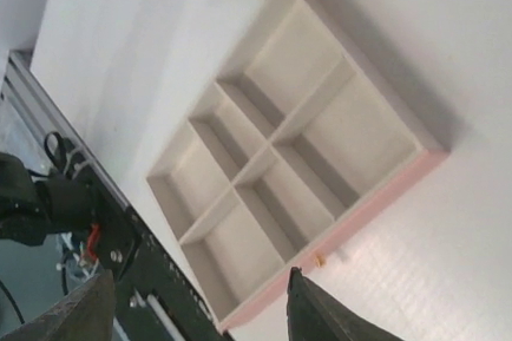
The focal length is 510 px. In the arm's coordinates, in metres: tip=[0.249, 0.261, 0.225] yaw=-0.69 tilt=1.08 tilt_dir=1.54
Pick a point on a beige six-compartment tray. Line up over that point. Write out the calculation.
Beige six-compartment tray: pixel (299, 150)
Going straight down, the gripper lands at: (482, 228)
Gap right in the picture ≈ -0.130 m
Gap up in the picture ≈ 0.047 m
Picture right, in the arm's axes = (cos(yaw), sin(yaw)) = (cos(-0.69), sin(-0.69)) = (0.771, -0.637)
Picture up, in the arm's axes = (-sin(yaw), cos(yaw)) = (0.637, 0.771)
Move = gap right × picture right + gap up × picture up = -0.130 × (0.771, -0.637) + 0.047 × (0.637, 0.771) = (-0.070, 0.119) m
New position = tip + move = (0.249, 0.261) + (-0.070, 0.119) = (0.179, 0.380) m
Distance to move = √((-0.070)² + 0.119²) = 0.138 m
Lined up before moving (within 0.02 m)? 0.138 ≥ 0.02, so no
